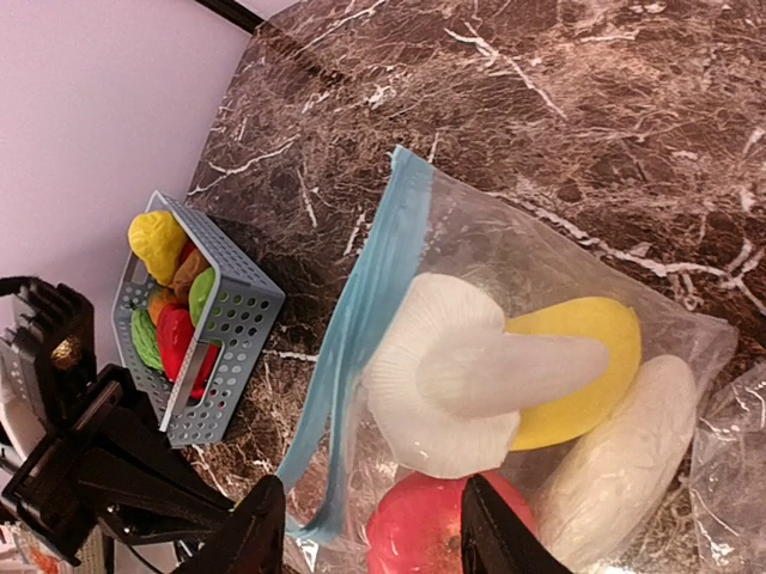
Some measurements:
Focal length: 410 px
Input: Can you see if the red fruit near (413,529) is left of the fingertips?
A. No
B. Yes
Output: A
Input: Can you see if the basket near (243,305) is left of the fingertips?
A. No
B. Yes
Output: B
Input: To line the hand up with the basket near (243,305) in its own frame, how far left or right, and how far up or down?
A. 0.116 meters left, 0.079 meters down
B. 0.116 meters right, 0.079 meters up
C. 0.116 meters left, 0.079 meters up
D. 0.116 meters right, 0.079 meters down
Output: A
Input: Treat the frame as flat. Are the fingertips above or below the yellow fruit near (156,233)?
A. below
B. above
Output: A
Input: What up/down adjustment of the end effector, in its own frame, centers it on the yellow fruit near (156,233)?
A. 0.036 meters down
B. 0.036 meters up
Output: A
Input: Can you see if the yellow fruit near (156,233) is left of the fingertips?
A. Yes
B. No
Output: A
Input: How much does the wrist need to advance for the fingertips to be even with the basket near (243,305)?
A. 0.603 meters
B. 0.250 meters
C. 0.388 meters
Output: B
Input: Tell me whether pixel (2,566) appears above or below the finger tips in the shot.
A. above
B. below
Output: B
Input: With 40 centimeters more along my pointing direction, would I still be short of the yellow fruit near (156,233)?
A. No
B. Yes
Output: A
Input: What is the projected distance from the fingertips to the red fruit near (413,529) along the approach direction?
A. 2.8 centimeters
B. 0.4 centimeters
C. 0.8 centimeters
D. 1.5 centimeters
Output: A
